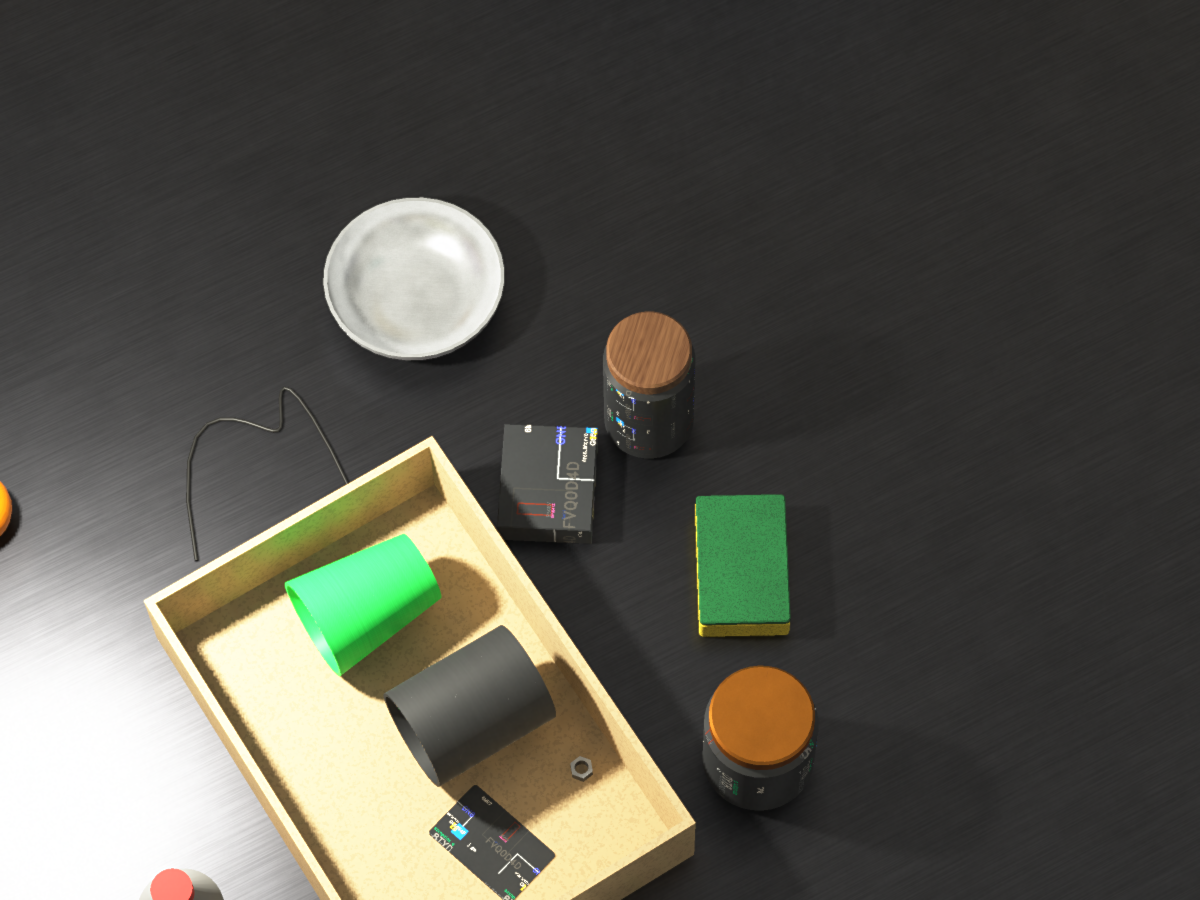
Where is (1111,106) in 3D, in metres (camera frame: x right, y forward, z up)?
(0.435, 2.857, 0.292)

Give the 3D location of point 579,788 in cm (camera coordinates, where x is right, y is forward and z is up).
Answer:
(-1.6, 260.0, -26.2)

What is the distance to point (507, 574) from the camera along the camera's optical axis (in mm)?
2631

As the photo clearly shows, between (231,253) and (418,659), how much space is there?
40.1cm

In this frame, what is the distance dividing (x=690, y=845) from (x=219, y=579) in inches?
16.63

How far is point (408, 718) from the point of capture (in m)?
2.53

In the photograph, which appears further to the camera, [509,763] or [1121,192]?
[1121,192]

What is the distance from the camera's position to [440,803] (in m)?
2.60

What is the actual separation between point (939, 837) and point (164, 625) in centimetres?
61.7

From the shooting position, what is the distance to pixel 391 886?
8.425 ft

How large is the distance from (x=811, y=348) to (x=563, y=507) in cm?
25.6

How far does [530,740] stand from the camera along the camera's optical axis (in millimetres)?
2617

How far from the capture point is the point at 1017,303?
2778mm

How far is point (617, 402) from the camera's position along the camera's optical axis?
2645 millimetres

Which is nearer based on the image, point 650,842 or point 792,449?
point 650,842

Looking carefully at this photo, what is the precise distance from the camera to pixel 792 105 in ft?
9.39
